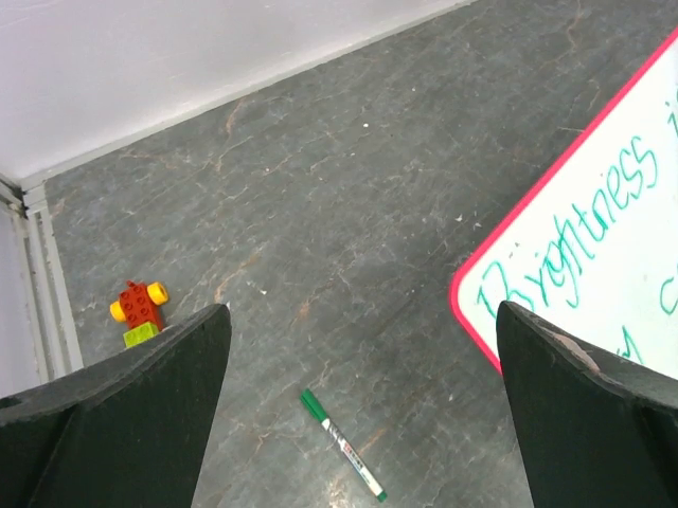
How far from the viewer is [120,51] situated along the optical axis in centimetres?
62.6

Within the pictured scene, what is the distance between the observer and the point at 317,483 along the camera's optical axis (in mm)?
478

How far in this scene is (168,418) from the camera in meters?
0.105

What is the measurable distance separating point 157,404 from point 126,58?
66.2 centimetres

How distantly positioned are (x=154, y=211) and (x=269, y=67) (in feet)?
0.950

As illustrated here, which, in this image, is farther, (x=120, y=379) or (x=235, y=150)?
(x=235, y=150)

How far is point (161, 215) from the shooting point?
25.48 inches

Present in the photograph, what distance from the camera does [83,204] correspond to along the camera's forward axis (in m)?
0.672

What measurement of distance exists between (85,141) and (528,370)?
0.758 m

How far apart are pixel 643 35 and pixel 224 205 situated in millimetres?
700

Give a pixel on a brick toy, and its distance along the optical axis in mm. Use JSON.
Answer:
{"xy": [139, 312], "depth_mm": 556}

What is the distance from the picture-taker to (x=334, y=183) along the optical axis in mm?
636

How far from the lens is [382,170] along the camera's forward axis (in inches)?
25.02

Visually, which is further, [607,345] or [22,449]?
[607,345]

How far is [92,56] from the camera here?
61.7 centimetres

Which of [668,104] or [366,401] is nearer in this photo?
[668,104]

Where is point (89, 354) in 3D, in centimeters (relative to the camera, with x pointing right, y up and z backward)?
(-30.2, -12.2, -57.2)

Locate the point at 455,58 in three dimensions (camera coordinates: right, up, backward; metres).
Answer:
(0.184, 0.308, -0.712)
